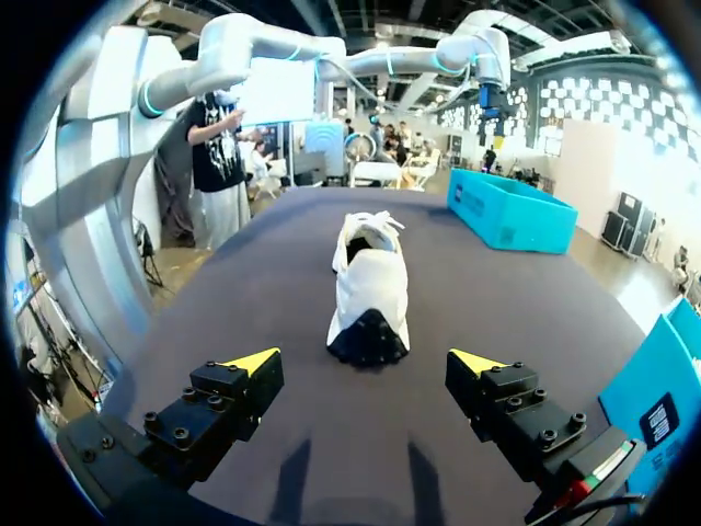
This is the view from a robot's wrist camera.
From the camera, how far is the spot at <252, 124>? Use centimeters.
144.2 centimeters

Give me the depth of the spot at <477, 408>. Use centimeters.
6.3 centimeters

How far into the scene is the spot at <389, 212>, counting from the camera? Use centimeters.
67.8 centimeters

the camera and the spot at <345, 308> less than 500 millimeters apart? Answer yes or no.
yes

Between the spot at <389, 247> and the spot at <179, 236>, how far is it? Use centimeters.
301.5 centimeters

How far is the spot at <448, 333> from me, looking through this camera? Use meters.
0.272 meters

